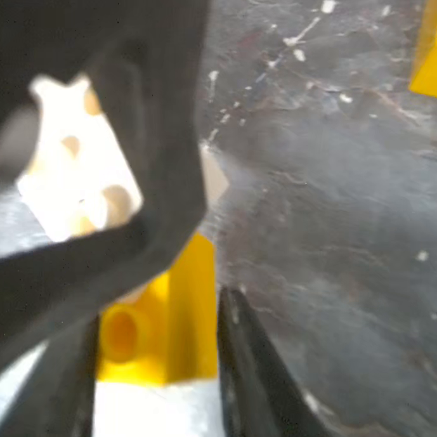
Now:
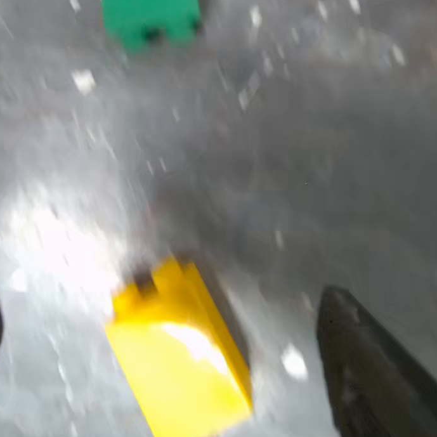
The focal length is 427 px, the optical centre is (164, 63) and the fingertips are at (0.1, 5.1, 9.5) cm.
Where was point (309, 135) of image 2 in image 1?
[266, 179]
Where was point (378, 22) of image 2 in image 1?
[323, 69]
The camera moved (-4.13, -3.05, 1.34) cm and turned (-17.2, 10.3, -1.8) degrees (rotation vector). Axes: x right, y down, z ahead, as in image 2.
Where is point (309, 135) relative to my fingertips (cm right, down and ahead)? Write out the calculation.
In image 1: (266, 179)
Lens distortion: small
Corrected for the turn = (266, 179) rotated by (17.2, -10.3, 1.8) degrees = (183, 48)
Shift in x = 183 - 309 = -126 px
Pixels from centre = 183 - 164 = 19 px
Depth = (focal length * move right - pixels from centre * move ahead) / shift = (427 * (-4.13) - 19 * 1.34) / (-126) = (-1763.51 - 25.46) / (-126) = -1788.97 / (-126) = 14.2 cm
Right of the camera: about 4.8 cm
Down from the camera: about 2.2 cm
From the fingertips = (right, down, depth) - fingertips = (4.8, 2.2, 14.2) - (0.1, 5.1, 9.5) = (4.7, -2.9, 4.7) cm
Is that point where the fingertips would close? no
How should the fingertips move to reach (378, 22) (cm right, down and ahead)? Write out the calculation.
In image 1: (323, 69)
Lens distortion: small
Corrected for the turn = (323, 69) rotated by (17.2, -10.3, 1.8) degrees = (246, -56)
Shift in x = 246 - 378 = -132 px
Pixels from centre = 246 - 164 = 82 px
Depth = (focal length * move right - pixels from centre * move ahead) / shift = (427 * (-4.13) - 82 * 1.34) / (-132) = (-1763.51 - 109.88) / (-132) = -1873.39 / (-132) = 14.2 cm
Right of the camera = (x - centre x) * depth / focal length = (378 - 164) * 14.2 / 427 = 7.1 cm
Down from the camera = (y - centre y) * depth / focal length = (22 - 63) * 14.2 / 427 = -1.4 cm
From the fingertips = (right, down, depth) - fingertips = (7.1, -1.4, 14.2) - (0.1, 5.1, 9.5) = (7.0, -6.5, 4.7) cm
Is that point where the fingertips would close? no
